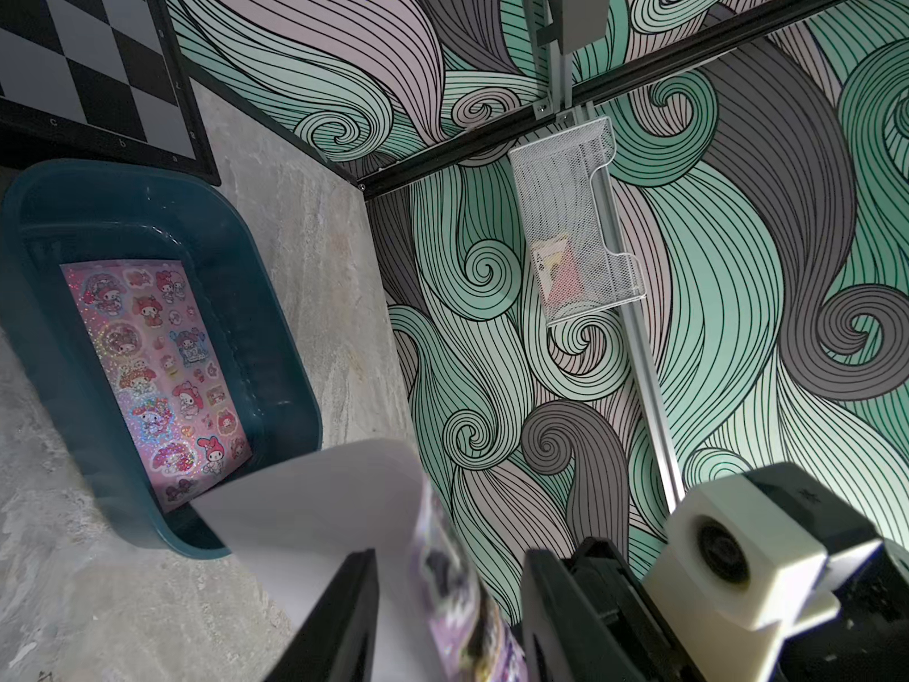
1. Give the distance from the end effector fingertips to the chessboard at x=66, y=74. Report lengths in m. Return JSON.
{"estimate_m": 0.37}
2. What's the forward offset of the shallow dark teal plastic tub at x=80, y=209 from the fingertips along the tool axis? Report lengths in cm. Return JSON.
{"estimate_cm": 21}
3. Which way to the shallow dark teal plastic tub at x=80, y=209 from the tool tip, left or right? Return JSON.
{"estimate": "left"}
